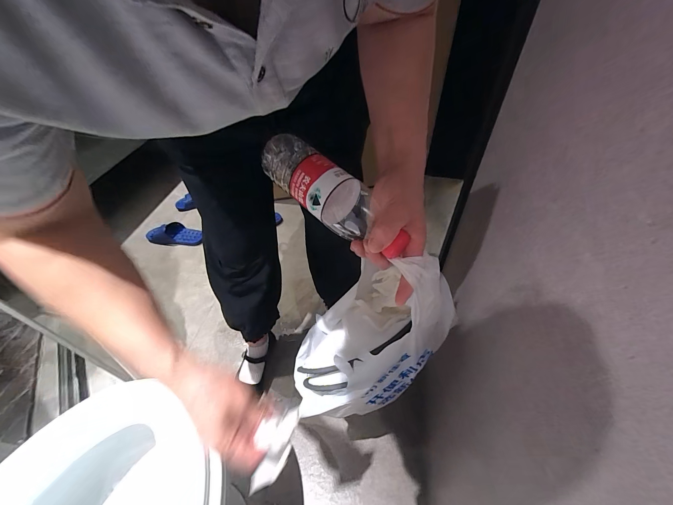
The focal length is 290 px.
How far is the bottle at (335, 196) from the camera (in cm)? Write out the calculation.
Endpoints: (268, 141), (403, 254)
Physical span ≈ 21.0 cm
Span in the image = √((403 - 268)² + (254 - 141)²) = 176 px
Depth = focal length · physical span / span in the image = 290 · 21.0 / 176 = 34.6 cm
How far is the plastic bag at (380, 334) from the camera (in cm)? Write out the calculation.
Endpoints: (433, 256), (305, 418)
Physical span ≈ 28.9 cm
Span in the image = √((433 - 305)² + (418 - 256)²) = 206 px
Depth = focal length · physical span / span in the image = 290 · 28.9 / 206 = 40.7 cm
